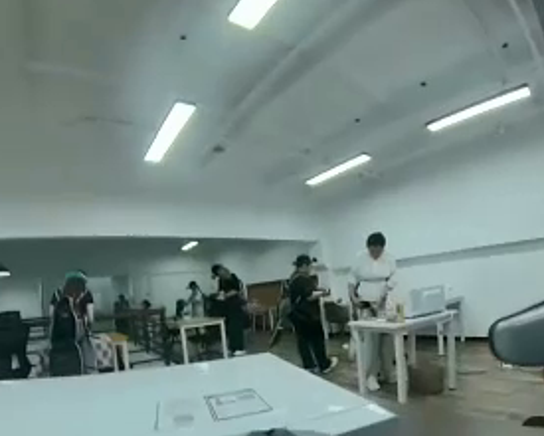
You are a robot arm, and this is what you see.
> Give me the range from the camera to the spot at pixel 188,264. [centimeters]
583.8
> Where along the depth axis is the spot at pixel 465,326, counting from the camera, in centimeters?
422.3
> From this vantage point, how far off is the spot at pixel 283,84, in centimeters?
358.8
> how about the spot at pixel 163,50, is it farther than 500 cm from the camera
no
